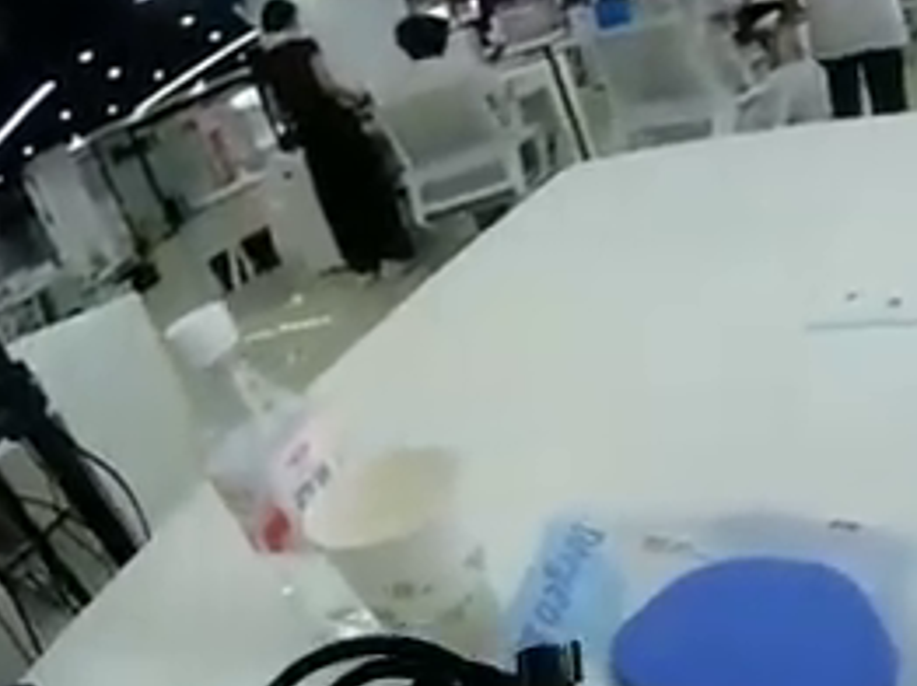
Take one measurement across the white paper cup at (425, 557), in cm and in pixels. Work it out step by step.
Real size ≈ 5.5 cm
Edges: (349, 580), (476, 543)
Size in pixels = sqrt((476 - 349)^2 + (580 - 543)^2) = 132 px
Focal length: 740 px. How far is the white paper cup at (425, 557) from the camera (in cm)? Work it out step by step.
Depth = focal length * real size / size in pixels = 740 * 5.5 / 132 = 30.8 cm
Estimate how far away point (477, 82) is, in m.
2.785
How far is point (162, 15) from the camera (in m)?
4.628
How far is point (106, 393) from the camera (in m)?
1.811
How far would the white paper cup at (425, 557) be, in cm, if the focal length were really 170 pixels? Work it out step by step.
Depth = focal length * real size / size in pixels = 170 * 5.5 / 132 = 7.1 cm
